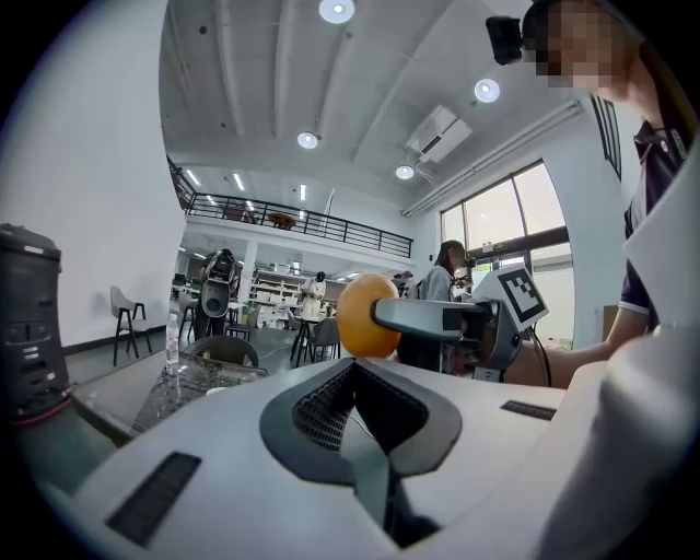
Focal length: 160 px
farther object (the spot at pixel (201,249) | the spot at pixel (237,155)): The spot at pixel (201,249).
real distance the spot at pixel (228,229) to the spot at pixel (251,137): 3.36 metres.
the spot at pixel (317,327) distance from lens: 2.00 metres.
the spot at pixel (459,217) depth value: 4.12 metres.
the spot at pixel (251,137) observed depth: 3.96 metres.
